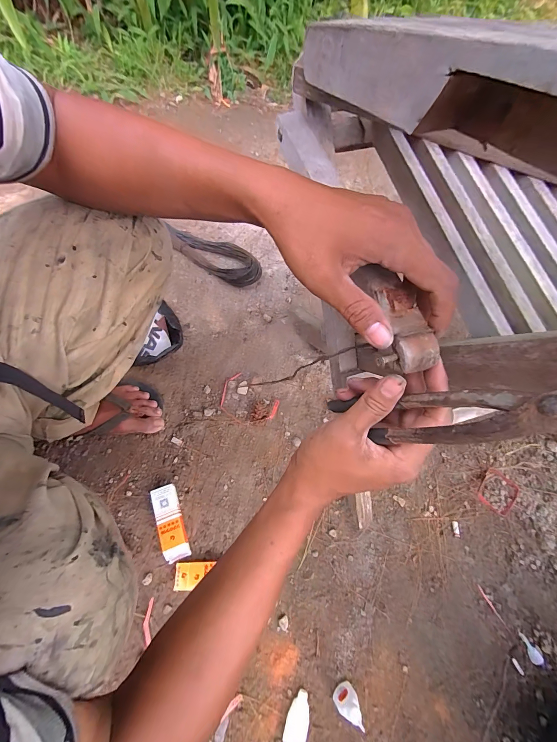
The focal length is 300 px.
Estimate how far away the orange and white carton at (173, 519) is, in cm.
53.2
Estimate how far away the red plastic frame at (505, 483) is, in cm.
58.6
